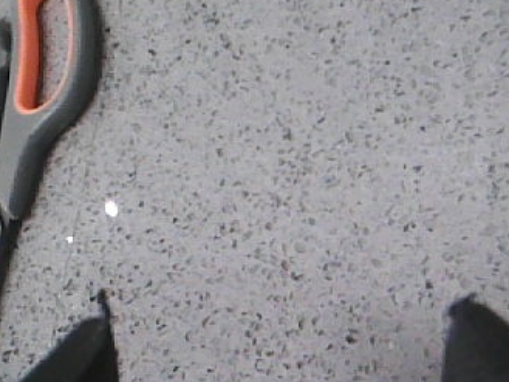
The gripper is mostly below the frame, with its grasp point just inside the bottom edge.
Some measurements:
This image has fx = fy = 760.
Q: How far is the scissors displaced sideways from the gripper fingers? Tell me briefly.
A: 10.3 centimeters left to line up with the scissors.
Q: How far should the end effector advance along its axis to be level with the scissors? Tell me briefly.
A: Around 17.4 centimeters forward.
